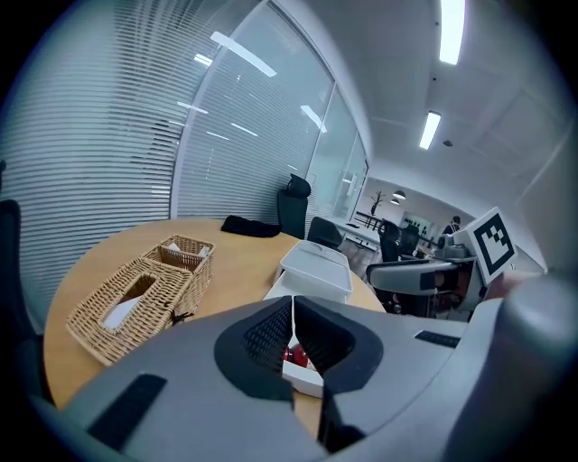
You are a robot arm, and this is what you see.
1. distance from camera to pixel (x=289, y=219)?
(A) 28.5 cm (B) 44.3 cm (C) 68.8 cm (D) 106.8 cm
(D) 106.8 cm
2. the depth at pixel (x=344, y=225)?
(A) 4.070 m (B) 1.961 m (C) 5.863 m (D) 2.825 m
(B) 1.961 m
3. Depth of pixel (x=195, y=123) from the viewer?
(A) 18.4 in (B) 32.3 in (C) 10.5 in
(A) 18.4 in
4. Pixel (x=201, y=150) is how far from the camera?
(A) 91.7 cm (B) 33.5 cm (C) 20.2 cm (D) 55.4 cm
(D) 55.4 cm
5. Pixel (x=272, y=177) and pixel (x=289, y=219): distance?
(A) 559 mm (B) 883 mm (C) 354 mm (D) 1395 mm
(C) 354 mm
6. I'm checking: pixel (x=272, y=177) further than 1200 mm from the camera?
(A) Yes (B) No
(B) No
